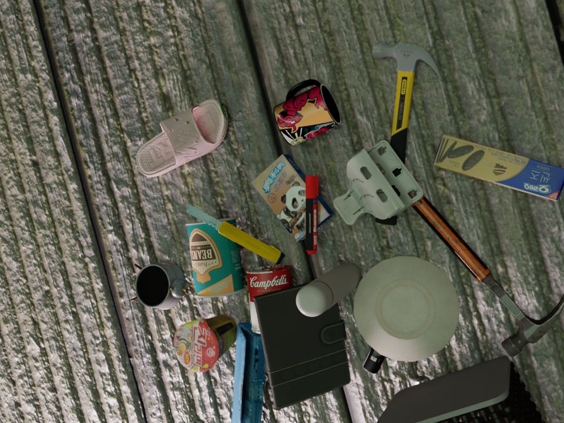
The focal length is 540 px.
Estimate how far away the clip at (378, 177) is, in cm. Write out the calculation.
Opposite edges: (337, 211), (404, 165)
Actual span across the view ≈ 14.2 cm
Span in the image = √((404 - 337)² + (211 - 165)²) = 81 px
Depth = focal length · actual span / span in the image = 540 · 14.2 / 81 = 94.7 cm
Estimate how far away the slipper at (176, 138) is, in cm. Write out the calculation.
Opposite edges: (135, 160), (227, 117)
Actual span across the view ≈ 20.7 cm
Span in the image = √((227 - 135)² + (160 - 117)²) = 102 px
Depth = focal length · actual span / span in the image = 540 · 20.7 / 102 = 109.6 cm
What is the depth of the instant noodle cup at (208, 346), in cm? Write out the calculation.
Opposite edges: (172, 340), (235, 340)
Actual span across the view ≈ 12.6 cm
Span in the image = 235 - 172 = 63 px
Depth = focal length · actual span / span in the image = 540 · 12.6 / 63 = 108.0 cm
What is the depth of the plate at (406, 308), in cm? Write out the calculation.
Opposite edges: (353, 310), (459, 310)
Actual span across the view ≈ 19.0 cm
Span in the image = 459 - 353 = 106 px
Depth = focal length · actual span / span in the image = 540 · 19.0 / 106 = 96.8 cm
